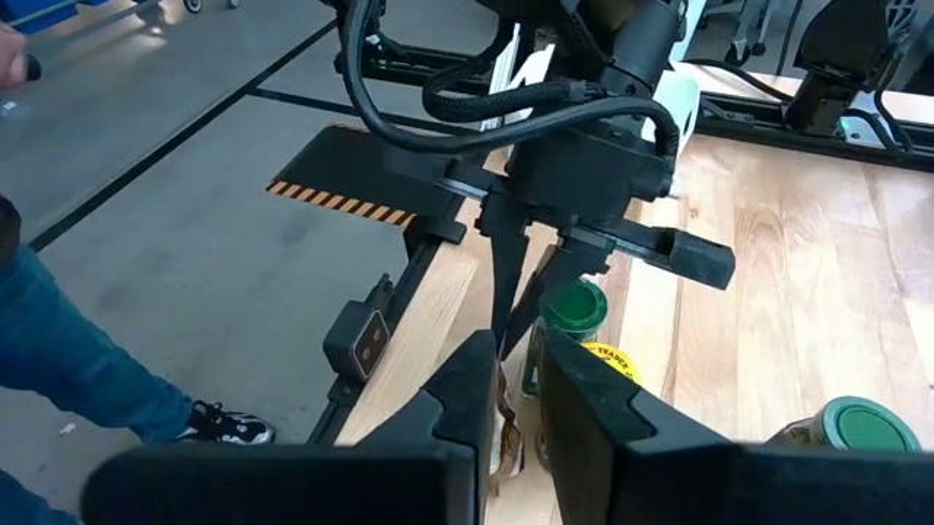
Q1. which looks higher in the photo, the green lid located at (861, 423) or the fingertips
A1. the fingertips

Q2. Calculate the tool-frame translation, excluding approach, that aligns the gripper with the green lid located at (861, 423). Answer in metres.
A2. 0.192 m right and 0.106 m down

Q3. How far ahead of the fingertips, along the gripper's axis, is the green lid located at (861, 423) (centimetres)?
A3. 10.2 cm

